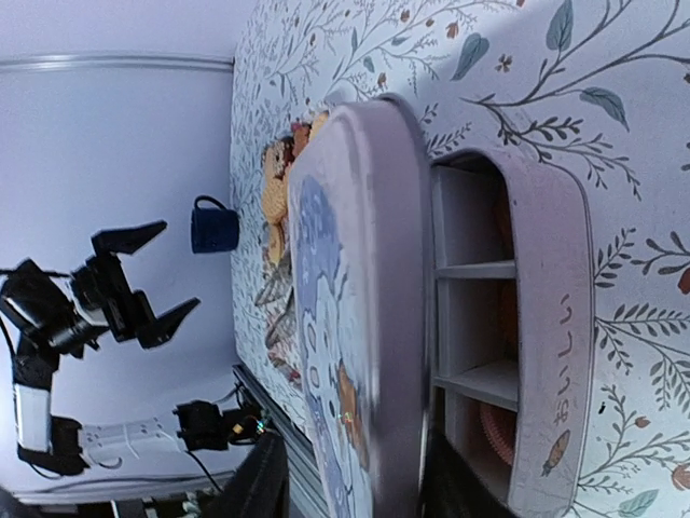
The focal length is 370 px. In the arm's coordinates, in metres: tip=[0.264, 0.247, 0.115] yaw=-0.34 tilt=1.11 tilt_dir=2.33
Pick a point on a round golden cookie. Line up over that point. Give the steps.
Round golden cookie: pixel (276, 237)
Where the gripper would land: (488, 396)
Gap right in the image ≈ -0.354 m
Gap up in the image ≈ 0.070 m
Image right, in the arm's axes = (cos(yaw), sin(yaw)) = (cos(-0.34), sin(-0.34)) = (0.943, -0.333)
Image up, in the arm's axes = (-sin(yaw), cos(yaw)) = (0.333, 0.943)
Move = gap right · image right + gap up · image up = -0.354 · (0.943, -0.333) + 0.070 · (0.333, 0.943) = (-0.311, 0.184) m
Target = tip + move = (0.264, 0.247) + (-0.311, 0.184) = (-0.047, 0.431) m
Length of the move = √((-0.311)² + 0.184²) = 0.361 m
Lined up to begin with (within 0.02 m)? 0.361 ≥ 0.02, so no
